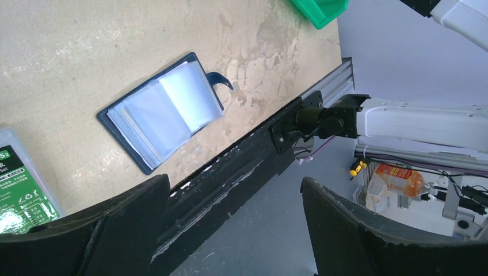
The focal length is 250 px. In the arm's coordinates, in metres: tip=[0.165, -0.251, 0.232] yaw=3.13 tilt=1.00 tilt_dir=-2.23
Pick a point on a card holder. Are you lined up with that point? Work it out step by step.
Card holder: at (168, 80)
Where the gripper would land if lowered straight down: (118, 144)
Offset right in the image ~ 0.063 m
Offset up in the image ~ 0.084 m
Image right, in the arm's axes = (cos(yaw), sin(yaw)) = (cos(3.13), sin(3.13)) = (-1.000, 0.012)
Image up, in the arm's axes = (-sin(yaw), cos(yaw)) = (-0.012, -1.000)
Move = offset right * image right + offset up * image up = 0.063 * (-1.000, 0.012) + 0.084 * (-0.012, -1.000) = (-0.064, -0.083) m
New position = tip + move = (0.165, -0.251) + (-0.064, -0.083) = (0.101, -0.334) m
Length of the move = sqrt((-0.064)**2 + (-0.083)**2) = 0.105 m
Lined up (within 0.02 m)? 0.105 >= 0.02, so no
